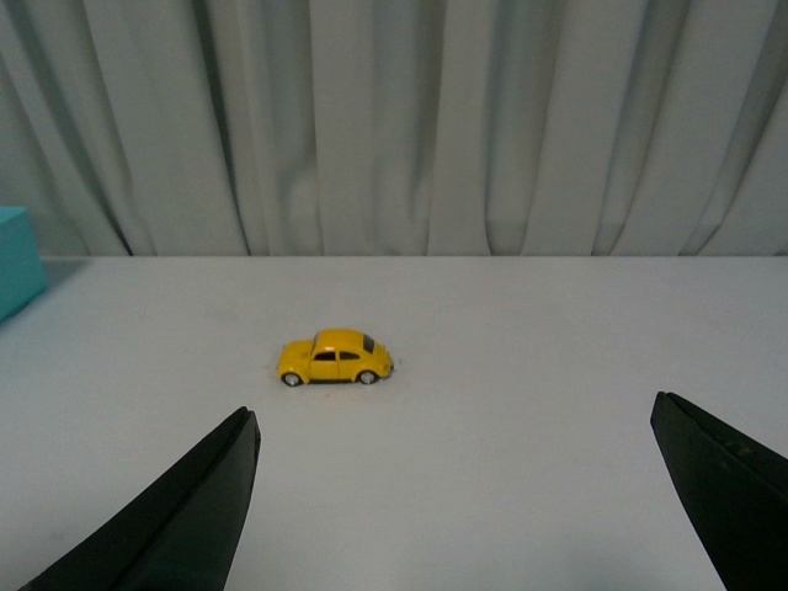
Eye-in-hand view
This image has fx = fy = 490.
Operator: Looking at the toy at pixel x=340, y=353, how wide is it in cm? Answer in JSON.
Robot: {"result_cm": 4.9}
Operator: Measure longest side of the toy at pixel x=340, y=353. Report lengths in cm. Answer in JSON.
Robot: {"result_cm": 10.3}
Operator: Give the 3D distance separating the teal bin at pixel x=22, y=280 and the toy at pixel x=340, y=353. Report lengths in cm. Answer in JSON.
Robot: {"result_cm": 43.0}
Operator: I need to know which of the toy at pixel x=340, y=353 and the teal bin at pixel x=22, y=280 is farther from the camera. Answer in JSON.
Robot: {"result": "teal bin"}
